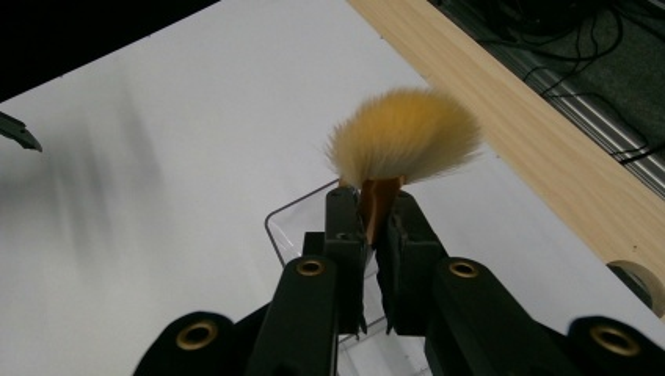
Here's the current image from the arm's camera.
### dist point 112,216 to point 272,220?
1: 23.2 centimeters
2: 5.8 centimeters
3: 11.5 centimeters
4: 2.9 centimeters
1: 23.2 centimeters

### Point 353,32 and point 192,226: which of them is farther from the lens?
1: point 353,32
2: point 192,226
1: point 353,32

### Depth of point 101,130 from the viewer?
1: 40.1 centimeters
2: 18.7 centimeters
1: 40.1 centimeters

